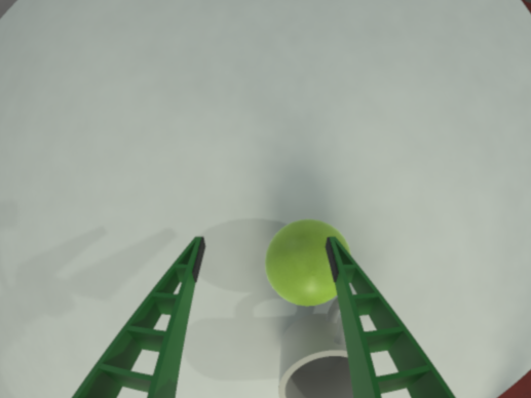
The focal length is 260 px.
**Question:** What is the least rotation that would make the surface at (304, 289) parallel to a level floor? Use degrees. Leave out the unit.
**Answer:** 24

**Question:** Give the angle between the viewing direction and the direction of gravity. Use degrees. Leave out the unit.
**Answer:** 4

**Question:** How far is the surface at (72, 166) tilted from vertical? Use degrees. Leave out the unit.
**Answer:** 90

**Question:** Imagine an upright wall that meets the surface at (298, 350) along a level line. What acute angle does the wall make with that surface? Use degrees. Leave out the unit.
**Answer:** 0

